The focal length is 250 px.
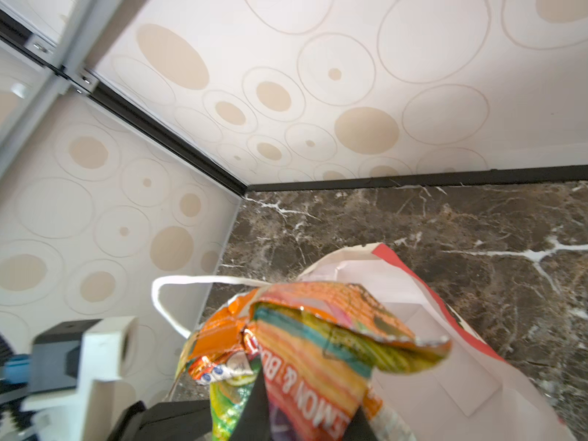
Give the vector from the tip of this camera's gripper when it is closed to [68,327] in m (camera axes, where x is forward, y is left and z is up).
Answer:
(0.066, 0.144, -0.013)

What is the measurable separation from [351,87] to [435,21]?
0.117 meters

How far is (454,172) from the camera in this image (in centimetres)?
40.3

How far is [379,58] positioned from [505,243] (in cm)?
27.5

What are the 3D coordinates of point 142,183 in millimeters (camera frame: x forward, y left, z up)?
(572, 341, 78)

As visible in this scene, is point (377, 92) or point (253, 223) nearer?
point (377, 92)

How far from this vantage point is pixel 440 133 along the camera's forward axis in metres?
0.354

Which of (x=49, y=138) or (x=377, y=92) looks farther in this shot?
(x=49, y=138)

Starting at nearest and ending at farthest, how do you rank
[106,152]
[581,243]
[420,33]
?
1. [420,33]
2. [581,243]
3. [106,152]

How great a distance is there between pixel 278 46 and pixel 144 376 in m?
0.694

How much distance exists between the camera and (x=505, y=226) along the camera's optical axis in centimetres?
32.1

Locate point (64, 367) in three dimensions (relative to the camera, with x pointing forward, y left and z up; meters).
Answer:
(0.149, 0.132, -0.079)

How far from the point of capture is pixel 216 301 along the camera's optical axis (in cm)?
60.9

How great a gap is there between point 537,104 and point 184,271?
0.724 meters

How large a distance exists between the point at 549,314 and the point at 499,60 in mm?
266

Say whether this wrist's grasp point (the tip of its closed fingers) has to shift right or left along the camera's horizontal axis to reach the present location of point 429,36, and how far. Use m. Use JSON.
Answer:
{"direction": "right", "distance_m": 0.137}

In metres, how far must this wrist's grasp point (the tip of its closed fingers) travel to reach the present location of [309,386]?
0.036

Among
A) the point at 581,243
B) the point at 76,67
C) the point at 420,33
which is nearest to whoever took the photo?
the point at 420,33

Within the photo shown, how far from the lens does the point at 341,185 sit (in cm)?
52.4

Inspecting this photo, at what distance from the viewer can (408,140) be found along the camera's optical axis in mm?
386

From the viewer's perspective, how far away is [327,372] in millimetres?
61

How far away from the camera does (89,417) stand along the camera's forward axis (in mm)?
154

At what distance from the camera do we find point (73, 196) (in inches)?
19.06

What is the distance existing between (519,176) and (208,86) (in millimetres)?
497

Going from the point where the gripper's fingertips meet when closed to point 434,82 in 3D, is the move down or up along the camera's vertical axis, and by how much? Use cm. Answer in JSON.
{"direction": "up", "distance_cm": 20.5}

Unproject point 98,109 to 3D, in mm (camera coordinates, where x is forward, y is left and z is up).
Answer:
(506, 388, 208)

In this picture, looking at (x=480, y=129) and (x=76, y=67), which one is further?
(x=76, y=67)
